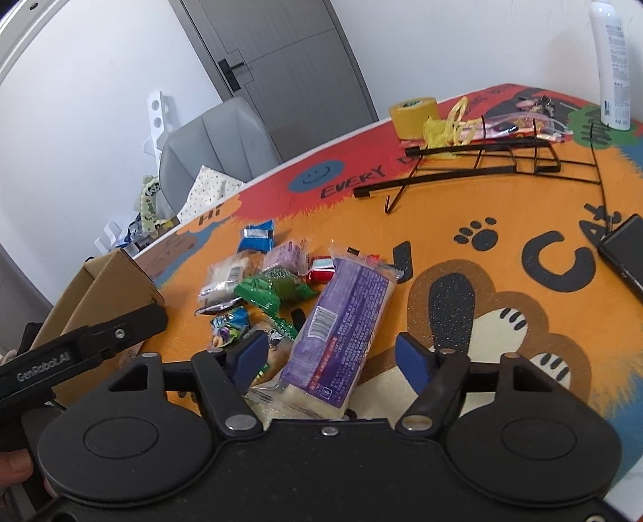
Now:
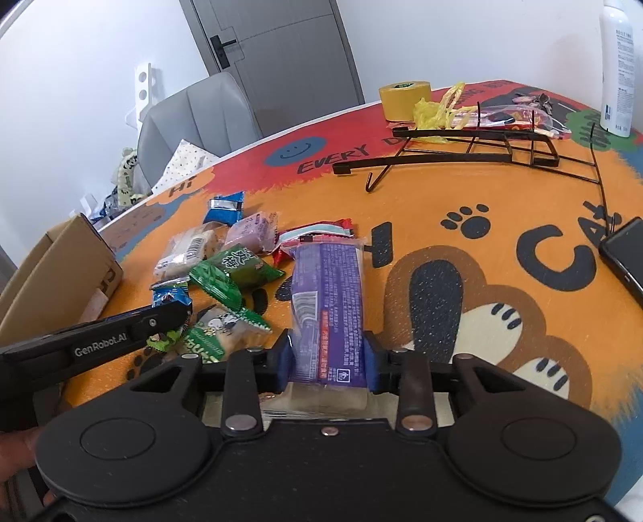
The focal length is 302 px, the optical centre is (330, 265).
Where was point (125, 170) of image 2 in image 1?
[147, 197]
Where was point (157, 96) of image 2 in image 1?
[172, 123]
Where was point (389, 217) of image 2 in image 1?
[408, 237]
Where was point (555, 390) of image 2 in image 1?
[558, 380]
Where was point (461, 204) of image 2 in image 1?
[471, 218]
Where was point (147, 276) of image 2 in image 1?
[190, 303]
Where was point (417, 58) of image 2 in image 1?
[422, 67]
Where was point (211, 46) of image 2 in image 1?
[220, 70]
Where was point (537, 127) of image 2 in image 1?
[539, 132]
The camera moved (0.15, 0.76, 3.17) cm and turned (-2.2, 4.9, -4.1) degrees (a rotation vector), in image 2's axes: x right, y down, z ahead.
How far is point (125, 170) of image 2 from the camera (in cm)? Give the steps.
Match in image 1: (147, 197)
Lens distortion: too large to triangulate
Depth ≈ 136.7 cm
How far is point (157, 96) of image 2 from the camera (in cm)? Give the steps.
Match in image 1: (172, 123)
Lens distortion: too large to triangulate
Depth ≈ 145.9 cm
